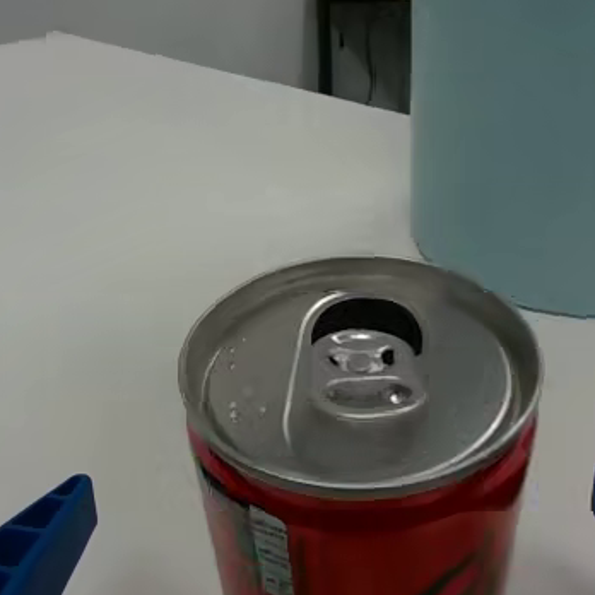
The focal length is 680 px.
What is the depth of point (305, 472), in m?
0.082
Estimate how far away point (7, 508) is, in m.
0.203
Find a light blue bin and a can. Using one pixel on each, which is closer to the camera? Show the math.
Light blue bin: at (589, 35), depth: about 21.5 cm
Can: at (365, 549), depth: about 8.5 cm
Comparison: 8.5 < 21.5
Answer: can
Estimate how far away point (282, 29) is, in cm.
168.6
